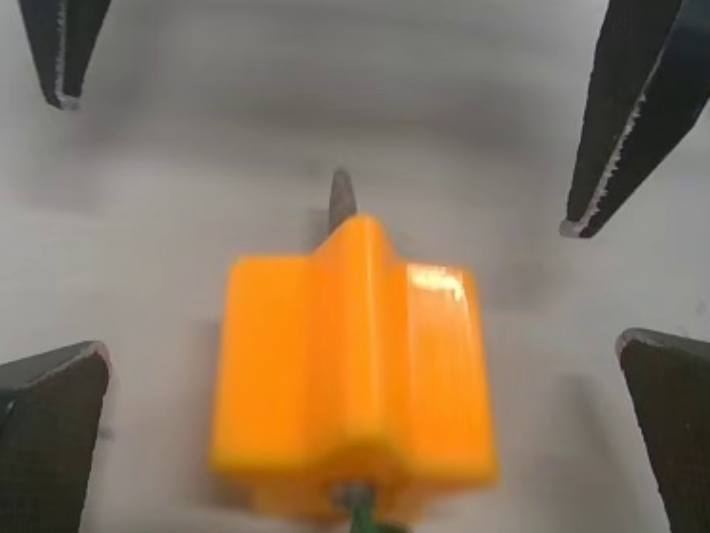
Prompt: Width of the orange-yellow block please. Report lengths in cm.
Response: roughly 3.1 centimetres

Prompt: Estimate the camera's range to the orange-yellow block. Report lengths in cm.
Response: roughly 8.2 centimetres

